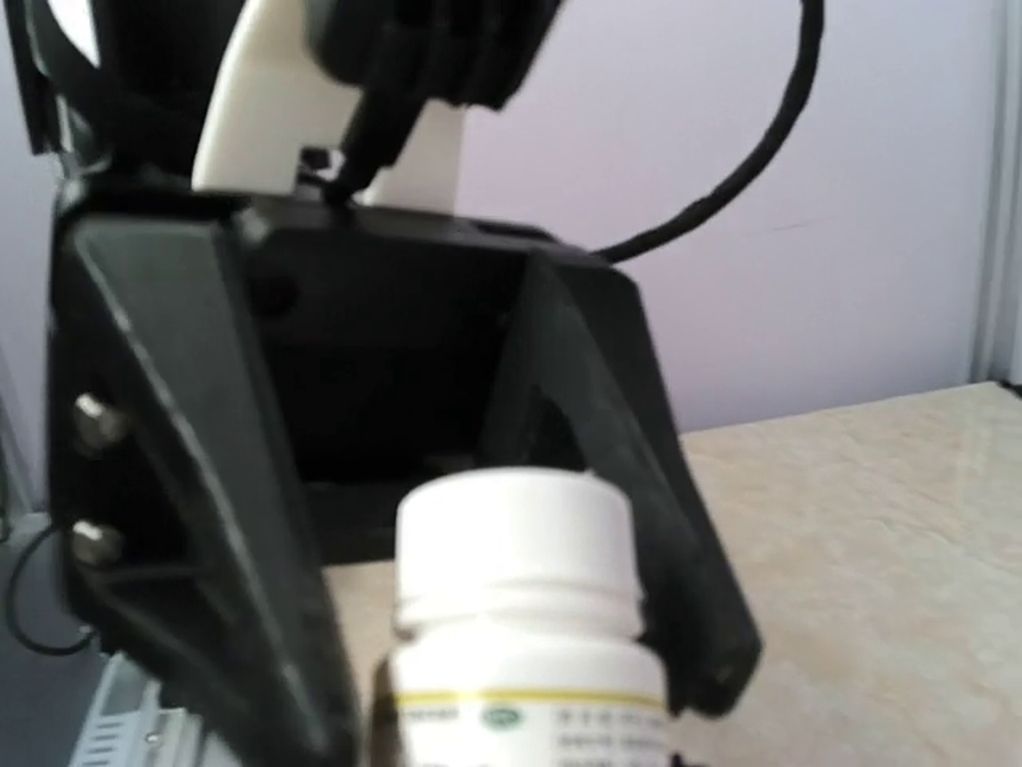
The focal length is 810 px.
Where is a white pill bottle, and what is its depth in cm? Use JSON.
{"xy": [519, 667], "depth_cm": 7.4}
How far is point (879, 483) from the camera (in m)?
0.64
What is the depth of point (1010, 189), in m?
0.76
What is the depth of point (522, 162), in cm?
69.6
